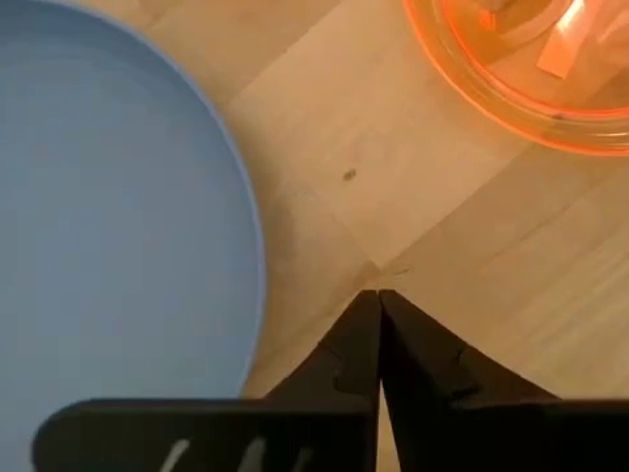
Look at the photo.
(1) What's the distance from my viewpoint to the point at (560,273) (mm)? No need to be exact.
Solution: roughly 166 millimeters
(2) How much distance separates the camera from the point at (105,355) (mm)? No need to be exact.
Solution: roughly 186 millimeters
(3) How far does the camera sit from the point at (138,81) (mm)? No need to be exact.
Solution: roughly 184 millimeters
